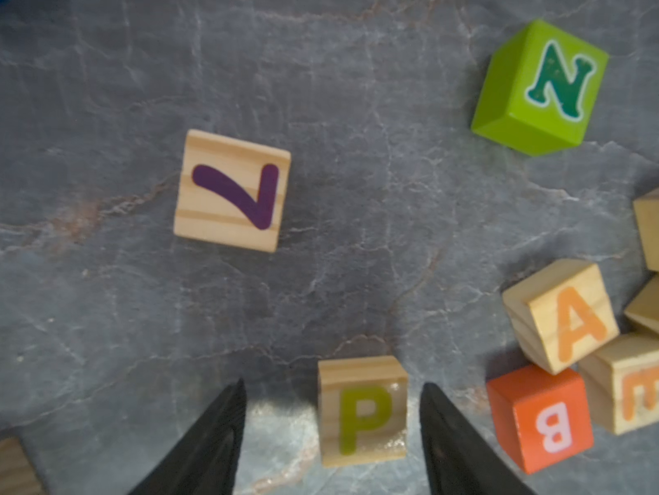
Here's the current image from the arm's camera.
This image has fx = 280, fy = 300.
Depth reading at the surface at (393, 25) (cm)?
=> 9.7
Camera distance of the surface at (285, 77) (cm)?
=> 9.3
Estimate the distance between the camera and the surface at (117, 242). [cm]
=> 9.0
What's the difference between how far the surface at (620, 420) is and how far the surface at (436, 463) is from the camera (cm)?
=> 2.7
